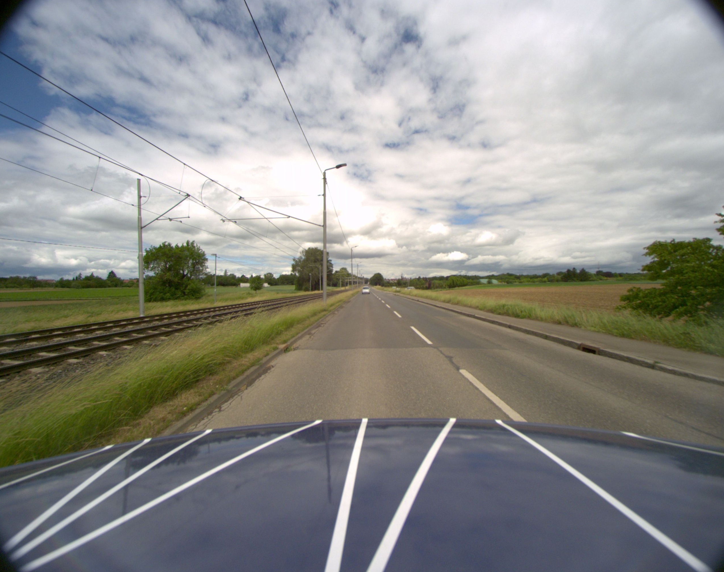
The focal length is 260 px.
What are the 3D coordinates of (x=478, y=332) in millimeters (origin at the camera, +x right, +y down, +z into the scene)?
(4272, 1705, 9414)

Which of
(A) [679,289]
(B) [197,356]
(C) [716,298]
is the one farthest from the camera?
(A) [679,289]

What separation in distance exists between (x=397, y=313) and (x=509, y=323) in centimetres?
608

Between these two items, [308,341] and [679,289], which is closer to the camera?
[308,341]

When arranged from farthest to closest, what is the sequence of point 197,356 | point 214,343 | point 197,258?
point 197,258, point 214,343, point 197,356

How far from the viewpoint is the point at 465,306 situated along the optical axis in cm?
1867

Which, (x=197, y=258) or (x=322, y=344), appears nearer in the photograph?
(x=322, y=344)

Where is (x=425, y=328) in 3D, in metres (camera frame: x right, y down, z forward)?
(2.53, 1.69, 10.26)

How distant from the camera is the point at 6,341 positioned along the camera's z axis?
341 inches

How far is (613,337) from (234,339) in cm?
1025

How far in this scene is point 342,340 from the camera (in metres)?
8.26

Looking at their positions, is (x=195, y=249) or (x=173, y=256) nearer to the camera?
(x=173, y=256)

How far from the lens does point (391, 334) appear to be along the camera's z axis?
895 centimetres

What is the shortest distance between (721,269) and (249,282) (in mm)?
61580

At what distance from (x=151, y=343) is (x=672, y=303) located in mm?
17216

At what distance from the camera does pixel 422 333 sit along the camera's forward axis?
30.1ft

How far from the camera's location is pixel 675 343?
6.12 meters

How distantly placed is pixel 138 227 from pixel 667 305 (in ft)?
84.0

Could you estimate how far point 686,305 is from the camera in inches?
328

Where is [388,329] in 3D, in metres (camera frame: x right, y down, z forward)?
(1.05, 1.68, 10.01)

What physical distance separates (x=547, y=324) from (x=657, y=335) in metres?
3.64

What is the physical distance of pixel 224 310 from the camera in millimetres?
18850

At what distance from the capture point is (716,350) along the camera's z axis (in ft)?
18.0
